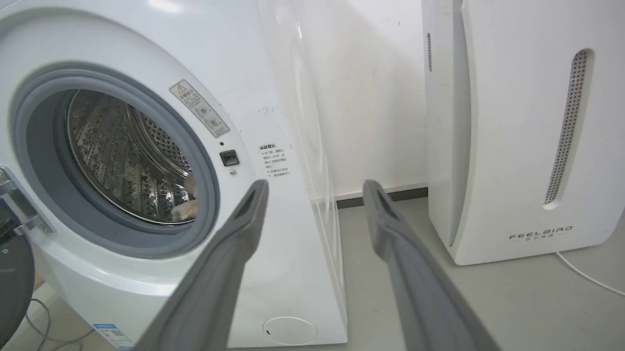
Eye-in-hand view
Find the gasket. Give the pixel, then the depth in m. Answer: column 208, row 203, 0.370m
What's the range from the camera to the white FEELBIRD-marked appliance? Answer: Its depth is about 0.422m.
